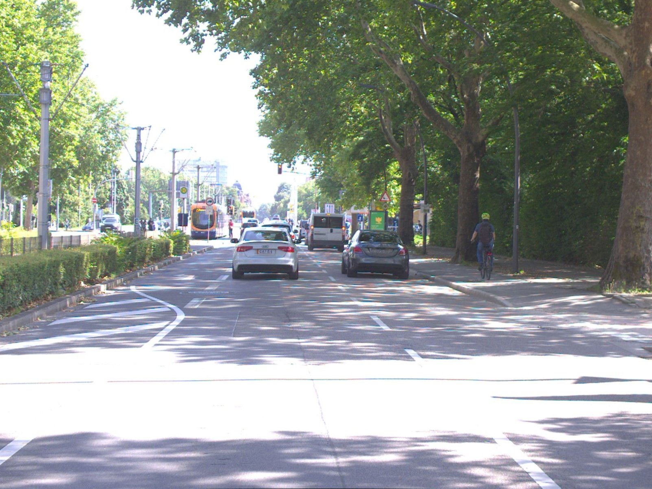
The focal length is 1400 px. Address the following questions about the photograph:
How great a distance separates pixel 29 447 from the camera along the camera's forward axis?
9.46 m

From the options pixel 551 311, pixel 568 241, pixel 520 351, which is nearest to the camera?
pixel 520 351

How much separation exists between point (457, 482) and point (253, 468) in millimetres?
1275

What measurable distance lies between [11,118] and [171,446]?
71.1 metres

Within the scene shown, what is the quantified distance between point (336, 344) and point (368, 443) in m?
8.14

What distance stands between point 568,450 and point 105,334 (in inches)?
419

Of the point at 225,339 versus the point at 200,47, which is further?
the point at 200,47

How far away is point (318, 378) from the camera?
13.9m

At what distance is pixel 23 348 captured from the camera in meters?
17.4

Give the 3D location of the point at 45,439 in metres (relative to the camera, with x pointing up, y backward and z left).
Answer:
(-1.36, -9.80, 1.97)

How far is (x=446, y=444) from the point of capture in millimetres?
9905

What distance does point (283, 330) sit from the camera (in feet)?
65.7

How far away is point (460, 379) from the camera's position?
46.5 feet

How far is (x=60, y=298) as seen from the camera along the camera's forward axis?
1014 inches

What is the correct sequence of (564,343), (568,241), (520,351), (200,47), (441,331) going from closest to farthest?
1. (520,351)
2. (564,343)
3. (441,331)
4. (200,47)
5. (568,241)

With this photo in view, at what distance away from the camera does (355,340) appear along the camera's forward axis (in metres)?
18.5

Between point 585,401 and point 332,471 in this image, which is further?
point 585,401

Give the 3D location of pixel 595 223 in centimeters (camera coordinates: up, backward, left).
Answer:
(71, -4750, -914)

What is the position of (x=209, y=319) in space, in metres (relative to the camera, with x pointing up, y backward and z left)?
(-1.18, -22.10, 1.84)

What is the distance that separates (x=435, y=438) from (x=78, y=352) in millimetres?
7584

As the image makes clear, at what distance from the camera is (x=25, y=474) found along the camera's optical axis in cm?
840

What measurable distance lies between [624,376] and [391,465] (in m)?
6.64

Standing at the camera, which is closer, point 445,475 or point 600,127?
point 445,475
